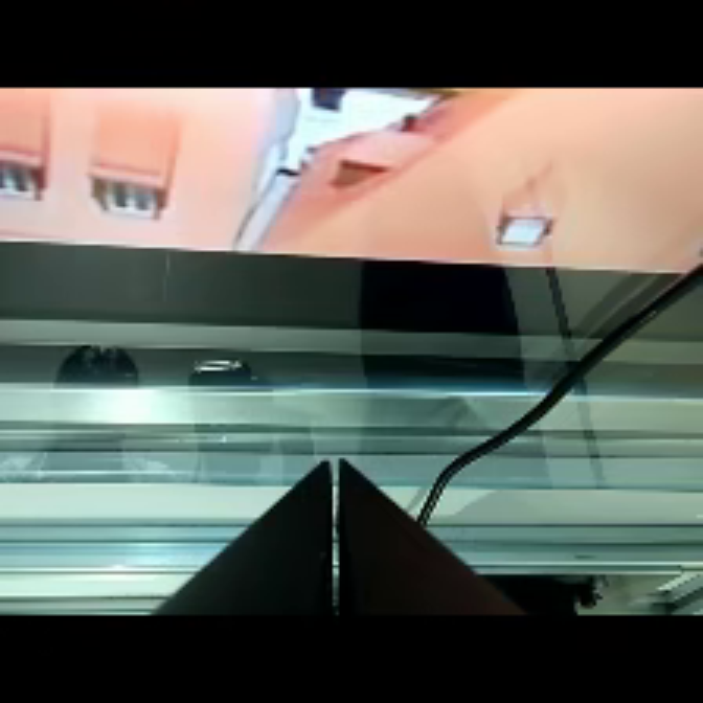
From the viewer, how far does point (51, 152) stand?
0.170 m

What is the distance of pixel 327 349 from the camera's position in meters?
0.374

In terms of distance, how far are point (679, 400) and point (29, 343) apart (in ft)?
1.112

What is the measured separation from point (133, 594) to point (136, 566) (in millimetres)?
39

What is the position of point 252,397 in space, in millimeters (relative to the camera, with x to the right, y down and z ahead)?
(-27, 3, 368)

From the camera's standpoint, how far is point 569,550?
47.8 centimetres

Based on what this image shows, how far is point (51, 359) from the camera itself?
0.352 meters

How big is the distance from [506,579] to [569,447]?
0.137 meters

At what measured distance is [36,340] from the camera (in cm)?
35.2

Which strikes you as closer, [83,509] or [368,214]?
[368,214]

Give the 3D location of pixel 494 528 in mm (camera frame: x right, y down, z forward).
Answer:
(122, 89, 463)

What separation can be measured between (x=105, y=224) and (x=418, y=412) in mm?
231

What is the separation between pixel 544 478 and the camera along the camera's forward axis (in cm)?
41.2

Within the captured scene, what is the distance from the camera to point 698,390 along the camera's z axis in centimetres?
38.7

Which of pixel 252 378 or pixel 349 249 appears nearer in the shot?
pixel 349 249

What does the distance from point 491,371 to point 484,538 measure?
0.131m

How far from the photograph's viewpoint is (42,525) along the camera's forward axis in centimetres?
41.9

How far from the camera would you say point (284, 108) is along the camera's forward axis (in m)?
0.164

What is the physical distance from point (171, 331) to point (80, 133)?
0.640ft

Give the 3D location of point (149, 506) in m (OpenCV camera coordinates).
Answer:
(-0.088, 0.066, 0.406)
